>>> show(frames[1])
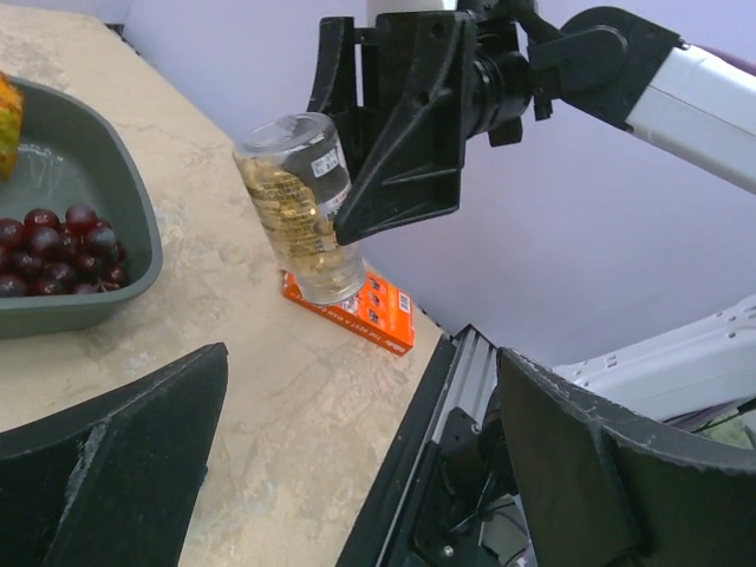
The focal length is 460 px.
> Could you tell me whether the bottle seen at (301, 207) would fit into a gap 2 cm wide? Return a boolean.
false
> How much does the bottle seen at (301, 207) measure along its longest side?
around 9.9 cm
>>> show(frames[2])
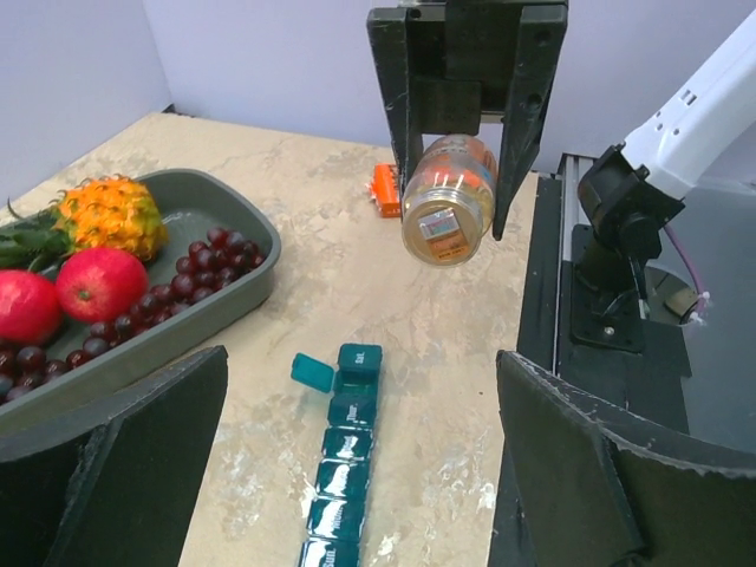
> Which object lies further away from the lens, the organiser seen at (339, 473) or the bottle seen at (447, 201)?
the organiser
